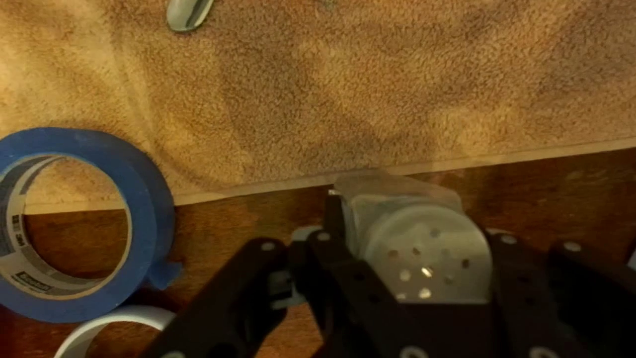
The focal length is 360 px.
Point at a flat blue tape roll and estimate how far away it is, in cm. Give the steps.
Position in the image: (152, 208)
Opposite edges: (90, 131), (90, 319)
Span in pixels = 319 − 131 = 188 px
Real span ≈ 10.3 cm
Distance = focal length × real span / span in pixels = 360 × 10.3 / 188 = 19.7 cm
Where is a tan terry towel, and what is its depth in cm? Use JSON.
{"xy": [298, 100], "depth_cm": 21.7}
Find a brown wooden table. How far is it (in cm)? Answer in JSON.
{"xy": [572, 186], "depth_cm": 22.3}
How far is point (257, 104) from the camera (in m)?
0.218
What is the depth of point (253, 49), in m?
0.216
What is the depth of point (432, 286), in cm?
12.5
